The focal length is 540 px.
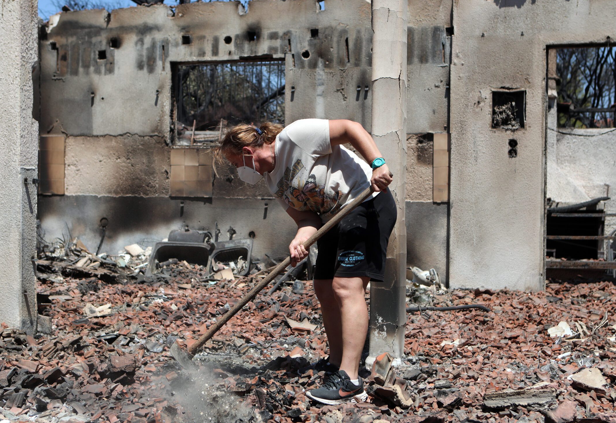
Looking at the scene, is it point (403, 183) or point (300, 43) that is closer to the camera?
point (403, 183)

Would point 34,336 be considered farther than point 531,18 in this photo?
No

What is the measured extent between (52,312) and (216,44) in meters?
4.37

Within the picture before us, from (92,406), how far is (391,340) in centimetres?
191

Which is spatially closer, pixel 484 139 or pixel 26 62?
pixel 26 62

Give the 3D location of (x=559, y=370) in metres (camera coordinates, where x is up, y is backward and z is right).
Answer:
(-1.06, -3.64, 1.67)

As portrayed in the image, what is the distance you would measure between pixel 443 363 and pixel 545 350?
889 mm

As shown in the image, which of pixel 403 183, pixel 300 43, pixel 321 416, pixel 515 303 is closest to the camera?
pixel 321 416

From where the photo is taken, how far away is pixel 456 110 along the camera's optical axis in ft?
22.6

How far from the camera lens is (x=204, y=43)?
7714 millimetres

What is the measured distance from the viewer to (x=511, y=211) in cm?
673

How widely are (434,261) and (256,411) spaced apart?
15.2ft

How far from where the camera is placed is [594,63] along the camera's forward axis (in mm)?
21144

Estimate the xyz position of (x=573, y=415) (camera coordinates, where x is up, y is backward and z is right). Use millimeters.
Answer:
(-1030, -2768, 1338)

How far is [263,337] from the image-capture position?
4514 mm

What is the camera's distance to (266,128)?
10.4 feet

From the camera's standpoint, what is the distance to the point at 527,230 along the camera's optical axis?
668cm

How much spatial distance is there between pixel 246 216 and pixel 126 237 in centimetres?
190

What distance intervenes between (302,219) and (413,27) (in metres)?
4.68

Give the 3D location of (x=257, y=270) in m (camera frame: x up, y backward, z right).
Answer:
(-0.80, -7.47, -0.70)

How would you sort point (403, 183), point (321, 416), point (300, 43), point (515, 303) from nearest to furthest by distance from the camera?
point (321, 416)
point (403, 183)
point (515, 303)
point (300, 43)

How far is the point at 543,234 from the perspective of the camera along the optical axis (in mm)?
6686

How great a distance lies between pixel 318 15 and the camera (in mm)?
7298
